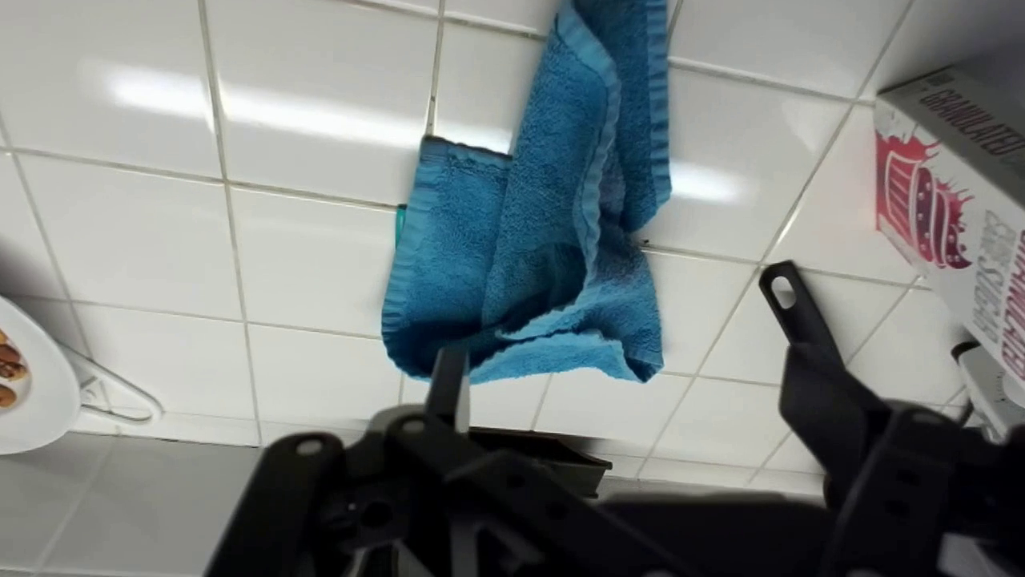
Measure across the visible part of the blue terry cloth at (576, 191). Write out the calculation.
True size ≈ 14.1 cm
Opposite edges: (415, 185), (668, 195)
Size in the image = √((668 − 415)² + (195 − 185)²) = 253 px
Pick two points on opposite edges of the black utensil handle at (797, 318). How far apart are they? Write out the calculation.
True size ≈ 2.6 cm
Opposite edges: (781, 328), (818, 308)
Size in the image = √((818 − 781)² + (328 − 308)²) = 42 px
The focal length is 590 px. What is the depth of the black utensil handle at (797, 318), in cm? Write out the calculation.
Distance = focal length × true size / size in the image = 590 × 2.6 / 42 = 36.5 cm
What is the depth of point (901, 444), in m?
0.10
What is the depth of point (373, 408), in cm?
47.3
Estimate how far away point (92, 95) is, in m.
0.31
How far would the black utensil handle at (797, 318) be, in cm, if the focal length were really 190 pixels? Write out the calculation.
Distance = focal length × true size / size in the image = 190 × 2.6 / 42 = 11.8 cm
